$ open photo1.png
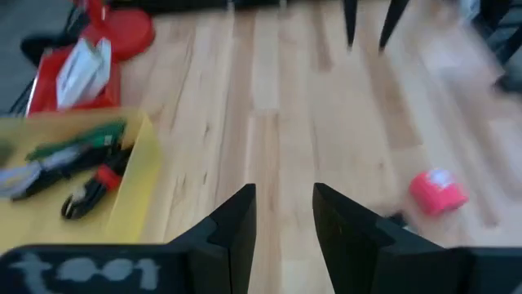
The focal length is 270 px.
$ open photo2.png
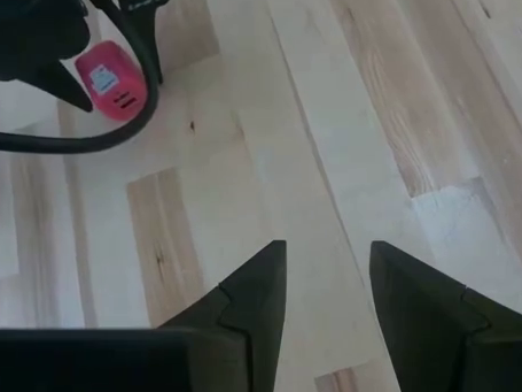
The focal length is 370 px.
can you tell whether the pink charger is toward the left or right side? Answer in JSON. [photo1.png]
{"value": "right"}
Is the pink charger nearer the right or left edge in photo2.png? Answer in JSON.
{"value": "left"}
